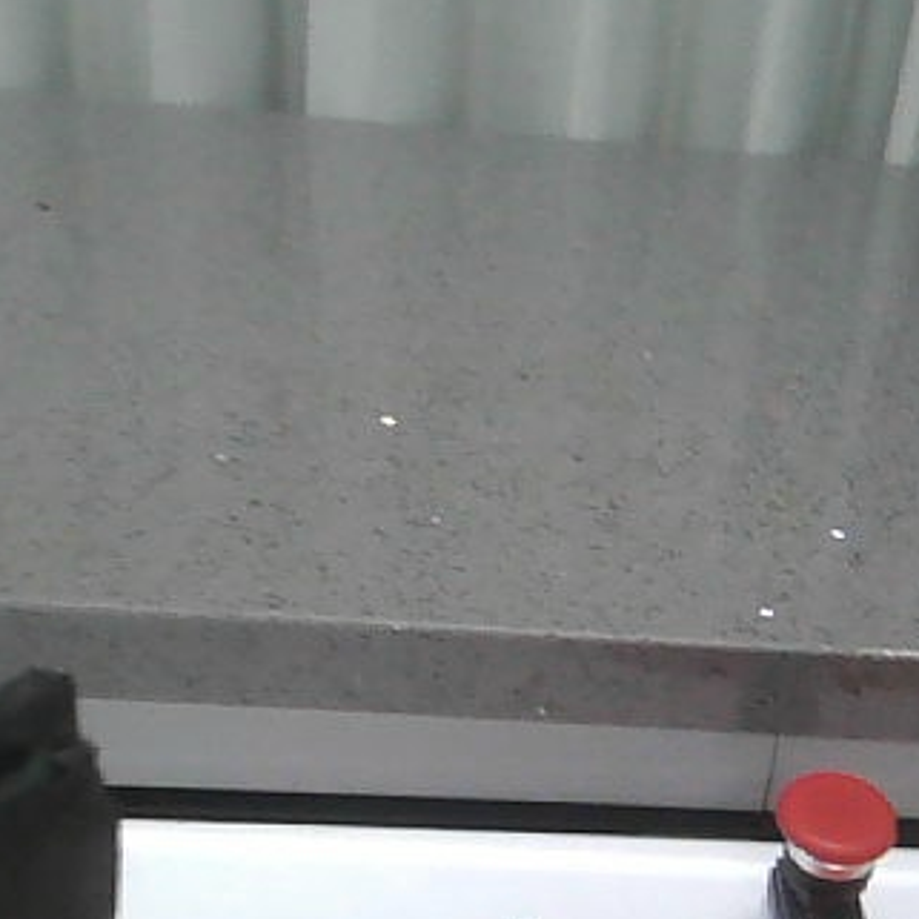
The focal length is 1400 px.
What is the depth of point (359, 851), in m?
0.521
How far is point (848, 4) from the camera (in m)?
1.048
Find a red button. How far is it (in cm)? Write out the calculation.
Location: (837, 814)
Edges: (777, 817), (894, 817)
Size in pixels = 894 - 777 = 117 px
True size ~ 3.8 cm
Distance from the camera = focal length * true size / size in pixels = 1400 * 3.8 / 117 = 45.5 cm
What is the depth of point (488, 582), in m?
0.516
